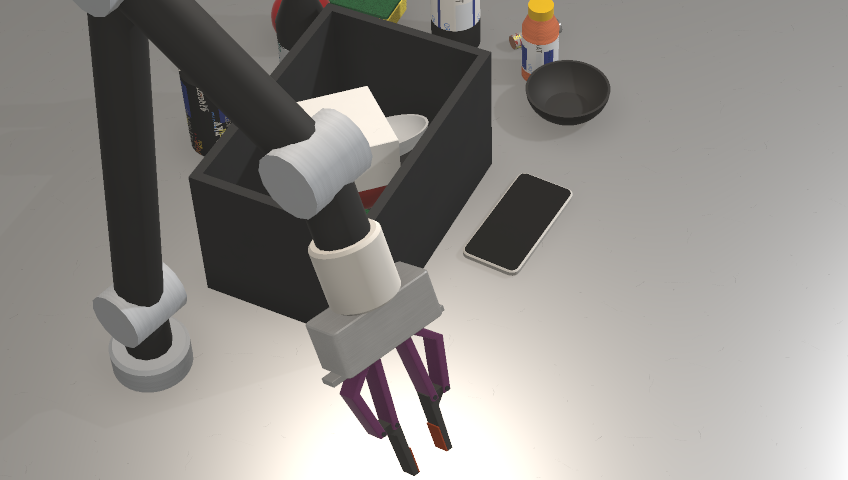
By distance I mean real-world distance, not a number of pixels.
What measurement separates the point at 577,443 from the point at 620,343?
0.138 meters

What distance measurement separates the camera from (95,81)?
5.158 feet

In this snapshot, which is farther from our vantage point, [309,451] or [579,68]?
[579,68]

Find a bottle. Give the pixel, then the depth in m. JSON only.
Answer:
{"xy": [539, 37], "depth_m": 2.136}

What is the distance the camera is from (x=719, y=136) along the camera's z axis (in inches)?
83.52

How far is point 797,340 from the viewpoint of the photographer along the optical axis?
1912 mm

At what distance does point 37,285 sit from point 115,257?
10.64 inches

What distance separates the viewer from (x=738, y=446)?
1.822 metres

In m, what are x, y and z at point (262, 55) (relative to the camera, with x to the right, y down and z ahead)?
(-0.197, -0.225, 2.241)

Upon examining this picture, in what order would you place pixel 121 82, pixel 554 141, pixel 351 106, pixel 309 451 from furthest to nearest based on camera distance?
pixel 554 141
pixel 351 106
pixel 309 451
pixel 121 82

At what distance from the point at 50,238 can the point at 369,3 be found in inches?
19.64

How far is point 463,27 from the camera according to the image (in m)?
2.197

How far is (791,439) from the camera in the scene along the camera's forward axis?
5.990 feet

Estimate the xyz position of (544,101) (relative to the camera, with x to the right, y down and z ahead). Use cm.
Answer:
(14.2, -16.3, 216.3)

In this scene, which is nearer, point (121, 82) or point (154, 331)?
point (121, 82)

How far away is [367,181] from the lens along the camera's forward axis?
192.6 centimetres

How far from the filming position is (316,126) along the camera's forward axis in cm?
149.8

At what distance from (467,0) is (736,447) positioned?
2.147ft
